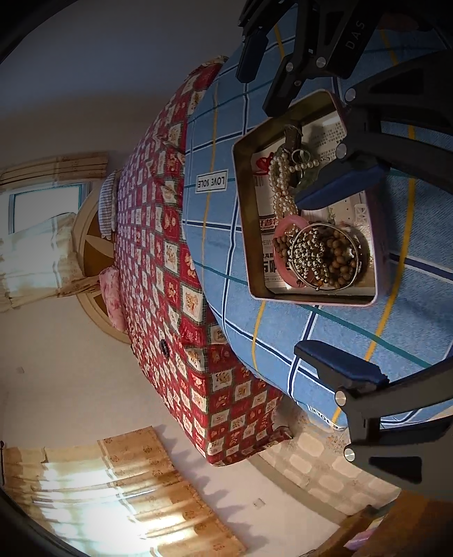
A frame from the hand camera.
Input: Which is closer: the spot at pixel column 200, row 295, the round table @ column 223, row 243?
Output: the round table @ column 223, row 243
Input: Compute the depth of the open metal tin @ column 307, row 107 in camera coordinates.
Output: 16.1 centimeters
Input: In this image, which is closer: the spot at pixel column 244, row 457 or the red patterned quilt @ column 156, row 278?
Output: the red patterned quilt @ column 156, row 278
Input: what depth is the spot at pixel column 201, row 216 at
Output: 38.0 centimeters
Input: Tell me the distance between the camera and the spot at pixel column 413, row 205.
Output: 13.2 centimeters
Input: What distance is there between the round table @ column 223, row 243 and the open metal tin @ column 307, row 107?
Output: 23.7 centimeters
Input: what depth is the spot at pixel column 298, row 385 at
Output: 24.6 centimeters
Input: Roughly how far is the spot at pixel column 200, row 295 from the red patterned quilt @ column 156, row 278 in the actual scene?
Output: 25.6 centimeters
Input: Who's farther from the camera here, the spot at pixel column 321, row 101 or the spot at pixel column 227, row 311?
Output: the spot at pixel column 227, row 311
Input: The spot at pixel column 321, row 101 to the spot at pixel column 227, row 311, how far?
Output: 32.4 centimeters
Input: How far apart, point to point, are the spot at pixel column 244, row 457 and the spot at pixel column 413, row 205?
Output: 123.0 centimeters
